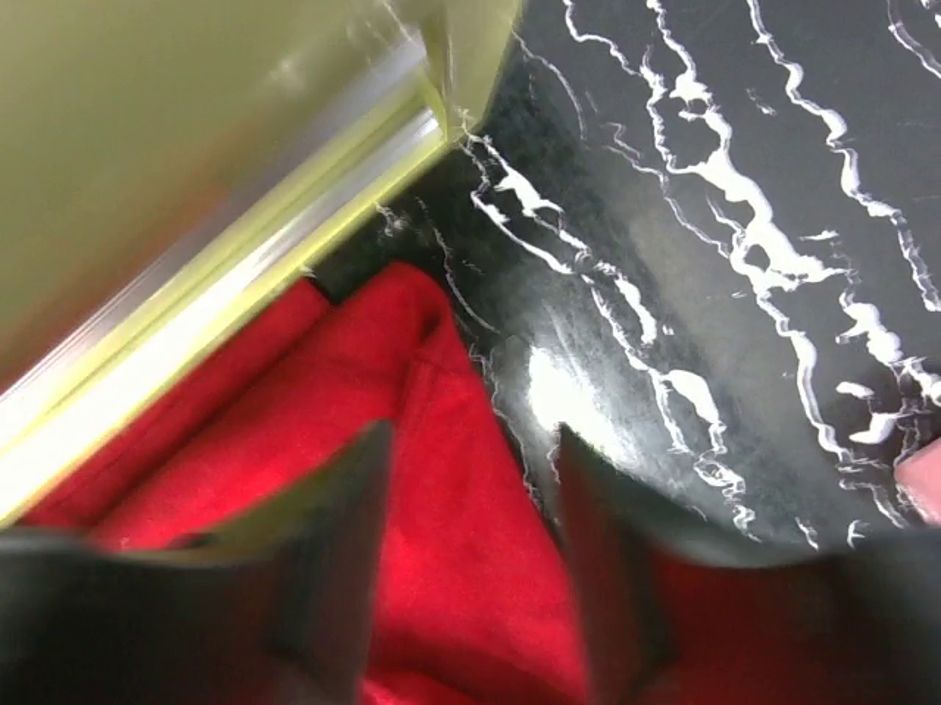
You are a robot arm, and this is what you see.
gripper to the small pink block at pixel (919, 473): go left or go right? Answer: Right.
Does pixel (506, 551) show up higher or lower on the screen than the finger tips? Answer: Lower.
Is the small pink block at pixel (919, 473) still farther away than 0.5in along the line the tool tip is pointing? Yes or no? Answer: Yes.
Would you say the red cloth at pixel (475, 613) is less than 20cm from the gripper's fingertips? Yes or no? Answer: Yes.
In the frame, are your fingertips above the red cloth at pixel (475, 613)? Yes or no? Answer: Yes.
